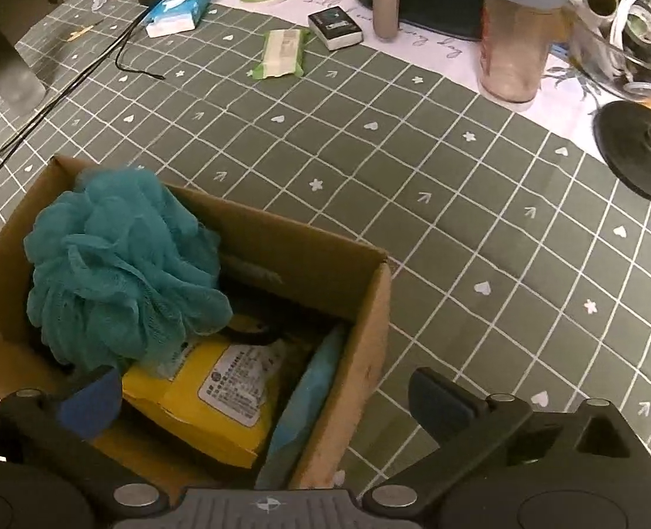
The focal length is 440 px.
camera depth of the surface at x=443, y=329 - 35.5 centimetres
sensor-to-surface at x=334, y=37 distance - 51.3 centimetres
the surface at x=335, y=278 depth from viewpoint - 24.2 centimetres
range to the surface at x=355, y=10 - 57.6 centimetres
the surface at x=118, y=177 z-depth - 21.8 centimetres
camera distance the surface at x=593, y=191 minus the surface at x=65, y=465 - 34.1 centimetres
